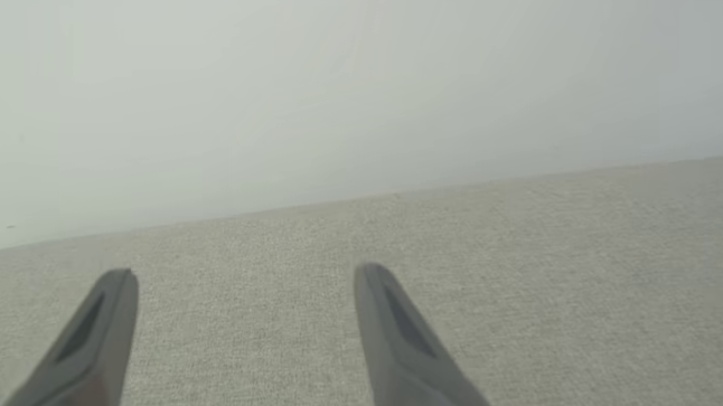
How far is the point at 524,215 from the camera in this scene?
38.7 cm

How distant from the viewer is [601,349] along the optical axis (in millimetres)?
260

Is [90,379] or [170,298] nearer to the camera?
[90,379]

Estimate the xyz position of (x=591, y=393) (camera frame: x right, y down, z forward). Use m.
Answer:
(0.095, 0.079, 0.238)

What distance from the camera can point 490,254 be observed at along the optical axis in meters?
0.34

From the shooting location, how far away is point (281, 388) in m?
0.25

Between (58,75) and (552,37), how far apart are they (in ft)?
1.68

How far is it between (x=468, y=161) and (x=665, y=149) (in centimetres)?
21.0

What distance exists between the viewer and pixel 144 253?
0.39m

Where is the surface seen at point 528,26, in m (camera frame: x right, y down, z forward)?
(0.162, -0.173, 0.581)

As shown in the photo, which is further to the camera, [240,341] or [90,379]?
[240,341]

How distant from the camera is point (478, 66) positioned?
59.4cm

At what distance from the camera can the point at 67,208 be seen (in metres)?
0.63

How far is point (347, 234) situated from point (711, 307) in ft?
0.68

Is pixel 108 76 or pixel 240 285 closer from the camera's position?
pixel 240 285

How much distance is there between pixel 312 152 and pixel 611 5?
32.4cm

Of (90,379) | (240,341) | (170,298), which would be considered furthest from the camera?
(170,298)

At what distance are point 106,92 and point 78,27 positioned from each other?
0.07 m

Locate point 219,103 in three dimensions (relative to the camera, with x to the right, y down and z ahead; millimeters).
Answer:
(-152, -109, 587)

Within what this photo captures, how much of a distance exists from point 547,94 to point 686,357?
405 millimetres

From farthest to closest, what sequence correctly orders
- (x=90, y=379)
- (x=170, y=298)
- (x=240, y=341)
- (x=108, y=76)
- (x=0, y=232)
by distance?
(x=0, y=232) > (x=108, y=76) > (x=170, y=298) > (x=240, y=341) > (x=90, y=379)

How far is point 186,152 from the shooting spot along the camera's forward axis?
60.8 centimetres

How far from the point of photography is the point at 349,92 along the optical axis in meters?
0.59
